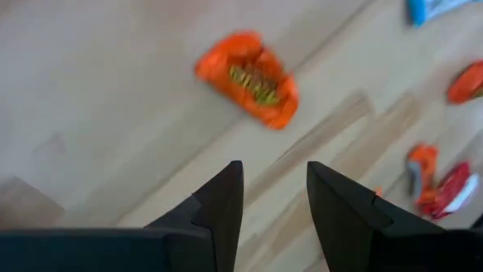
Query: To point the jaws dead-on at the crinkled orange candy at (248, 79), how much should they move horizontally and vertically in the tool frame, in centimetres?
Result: left 1.2 cm / up 2.0 cm
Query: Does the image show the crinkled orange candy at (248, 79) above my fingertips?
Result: yes
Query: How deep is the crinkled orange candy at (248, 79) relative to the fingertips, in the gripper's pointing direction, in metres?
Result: 0.097 m
